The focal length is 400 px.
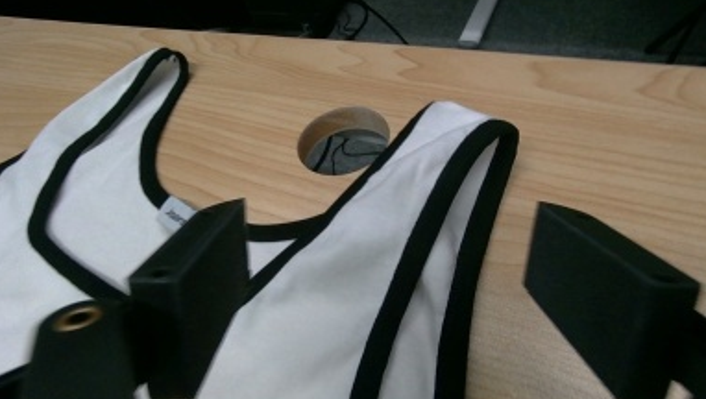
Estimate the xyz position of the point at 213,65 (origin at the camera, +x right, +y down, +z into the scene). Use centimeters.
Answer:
(-10.0, -9.6, 28.5)

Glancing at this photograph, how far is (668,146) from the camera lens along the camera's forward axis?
0.172 metres

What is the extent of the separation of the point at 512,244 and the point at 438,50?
138mm

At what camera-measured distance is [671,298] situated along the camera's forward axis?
0.063 m

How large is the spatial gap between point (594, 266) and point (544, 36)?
4.893ft

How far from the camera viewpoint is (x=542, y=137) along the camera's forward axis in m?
0.188

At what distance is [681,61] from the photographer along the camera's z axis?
1114mm

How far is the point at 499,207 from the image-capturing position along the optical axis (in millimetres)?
171

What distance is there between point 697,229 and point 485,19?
1.443 m

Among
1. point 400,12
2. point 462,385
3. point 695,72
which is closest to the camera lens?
point 462,385

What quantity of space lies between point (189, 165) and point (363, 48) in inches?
5.15

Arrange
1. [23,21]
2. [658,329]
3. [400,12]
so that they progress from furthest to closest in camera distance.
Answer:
[400,12], [23,21], [658,329]

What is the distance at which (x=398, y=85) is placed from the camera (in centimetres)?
23.1

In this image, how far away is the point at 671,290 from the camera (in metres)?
0.062

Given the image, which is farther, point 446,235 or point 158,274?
point 446,235

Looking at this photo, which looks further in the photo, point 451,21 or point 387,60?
point 451,21

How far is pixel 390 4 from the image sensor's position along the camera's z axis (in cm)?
164.5

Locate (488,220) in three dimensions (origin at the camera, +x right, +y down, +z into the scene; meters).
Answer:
(0.056, 0.009, 0.165)

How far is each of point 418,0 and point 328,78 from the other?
157.7 centimetres

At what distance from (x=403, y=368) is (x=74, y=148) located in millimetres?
231

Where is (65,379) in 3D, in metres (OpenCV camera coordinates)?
(-0.035, 0.022, 0.049)

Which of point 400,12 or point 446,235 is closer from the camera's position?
point 446,235

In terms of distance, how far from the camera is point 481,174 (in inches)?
6.80
